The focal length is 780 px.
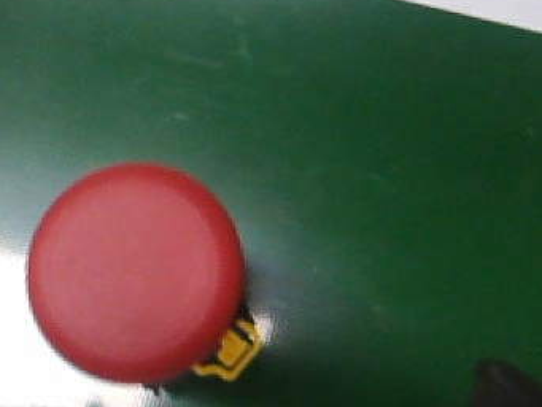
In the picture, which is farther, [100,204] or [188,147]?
[188,147]

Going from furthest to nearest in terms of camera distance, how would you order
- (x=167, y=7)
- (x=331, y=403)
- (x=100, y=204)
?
(x=167, y=7) > (x=331, y=403) > (x=100, y=204)

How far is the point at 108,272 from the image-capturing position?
0.410ft

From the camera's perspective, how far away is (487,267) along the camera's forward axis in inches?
8.26

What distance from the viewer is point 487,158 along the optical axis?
8.50 inches

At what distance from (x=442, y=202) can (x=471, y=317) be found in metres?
0.031

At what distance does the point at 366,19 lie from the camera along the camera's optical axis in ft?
0.732

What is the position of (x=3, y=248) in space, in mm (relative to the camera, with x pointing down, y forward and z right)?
(12, 205, -72)

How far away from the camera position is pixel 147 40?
0.720 ft

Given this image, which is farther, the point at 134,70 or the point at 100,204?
the point at 134,70

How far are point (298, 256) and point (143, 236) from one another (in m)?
0.087

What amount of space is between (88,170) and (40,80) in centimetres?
3.0

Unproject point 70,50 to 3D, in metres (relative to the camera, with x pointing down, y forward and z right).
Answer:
(-0.043, 0.218, -0.057)

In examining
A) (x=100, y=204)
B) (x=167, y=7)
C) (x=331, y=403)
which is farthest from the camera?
(x=167, y=7)

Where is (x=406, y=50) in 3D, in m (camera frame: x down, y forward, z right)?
(-0.042, 0.222, 0.037)

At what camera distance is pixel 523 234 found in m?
0.212

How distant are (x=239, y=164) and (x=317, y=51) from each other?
0.128 ft

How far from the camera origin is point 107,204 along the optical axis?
5.03 inches

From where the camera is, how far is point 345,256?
20.9 centimetres

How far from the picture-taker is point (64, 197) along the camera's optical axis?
130 mm

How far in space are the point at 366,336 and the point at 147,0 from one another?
4.37 inches
